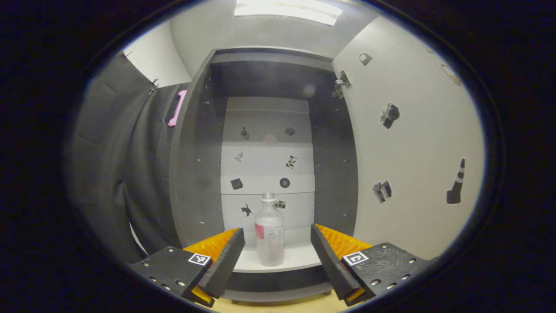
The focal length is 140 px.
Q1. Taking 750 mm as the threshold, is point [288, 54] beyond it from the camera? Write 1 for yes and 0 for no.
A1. 0

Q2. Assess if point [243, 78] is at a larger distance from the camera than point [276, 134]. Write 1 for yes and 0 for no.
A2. 0

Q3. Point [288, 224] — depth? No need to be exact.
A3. around 505 mm

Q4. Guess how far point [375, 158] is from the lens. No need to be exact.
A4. around 218 mm

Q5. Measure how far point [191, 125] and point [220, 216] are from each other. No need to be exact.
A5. around 389 mm

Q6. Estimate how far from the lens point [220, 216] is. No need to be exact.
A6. around 453 mm

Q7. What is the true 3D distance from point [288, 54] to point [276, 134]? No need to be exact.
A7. around 362 mm

